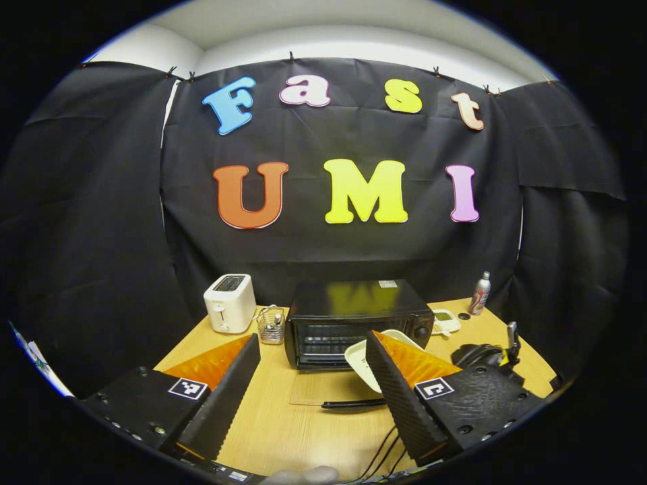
1. Where along the depth axis is the spot at 330,113, counting from the camera, in inches?
28.2 inches
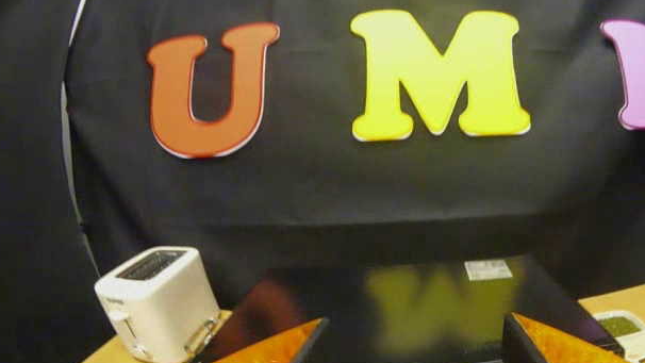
2. Where along the depth axis is the white toaster at 156,304, counting from the camera, in inches?
15.7 inches
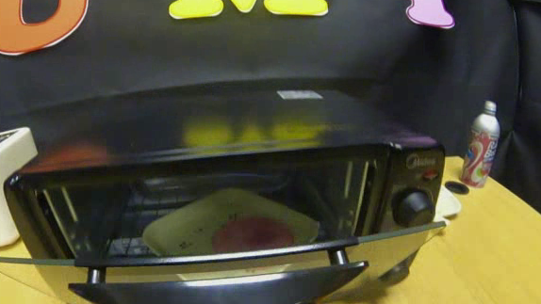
3. Where along the depth axis is the spot at 302,81, counting from the camera, in inches?
23.6 inches
